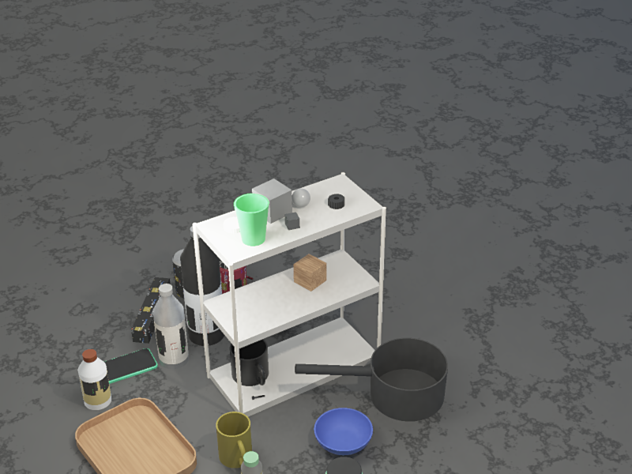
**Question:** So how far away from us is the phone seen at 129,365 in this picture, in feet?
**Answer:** Approx. 7.9 feet.

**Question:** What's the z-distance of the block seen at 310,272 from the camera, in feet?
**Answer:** Approx. 7.4 feet.

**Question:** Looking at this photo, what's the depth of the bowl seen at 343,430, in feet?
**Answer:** Approx. 7.4 feet.

